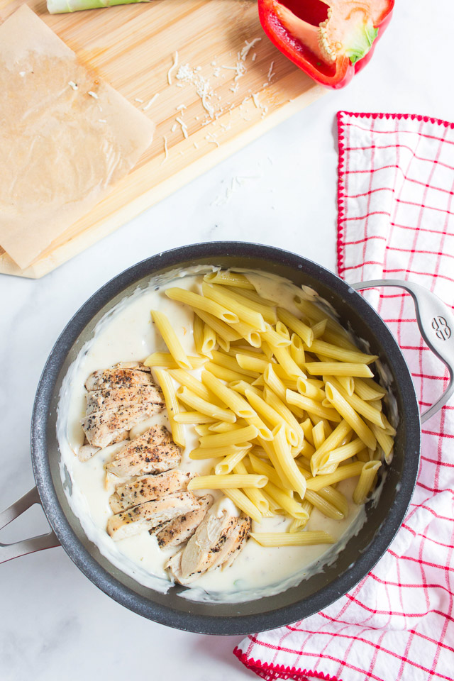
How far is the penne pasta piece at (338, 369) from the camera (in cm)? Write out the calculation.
Endpoints: (305, 367), (370, 370)
Physical size ≈ 4.7 cm
Apparent size = √((370 − 305)² + (370 − 367)²) = 65 px
Focal length ≈ 1120 px
Depth = focal length × physical size / apparent size = 1120 × 4.7 / 65 = 81.0 cm
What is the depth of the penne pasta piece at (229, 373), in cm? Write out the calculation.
Endpoints: (203, 366), (251, 383)
Physical size ≈ 3.8 cm
Apparent size = √((251 − 203)² + (383 − 366)²) = 51 px
Depth = focal length × physical size / apparent size = 1120 × 3.8 / 51 = 83.5 cm
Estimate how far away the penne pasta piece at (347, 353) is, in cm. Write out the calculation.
Endpoints: (311, 345), (372, 362)
Physical size ≈ 4.6 cm
Apparent size = √((372 − 311)² + (362 − 345)²) = 63 px
Depth = focal length × physical size / apparent size = 1120 × 4.6 / 63 = 81.8 cm
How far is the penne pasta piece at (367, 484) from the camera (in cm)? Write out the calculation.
Endpoints: (374, 460), (356, 504)
Physical size ≈ 3.5 cm
Apparent size = √((374 − 356)² + (504 − 460)²) = 48 px
Depth = focal length × physical size / apparent size = 1120 × 3.5 / 48 = 81.7 cm
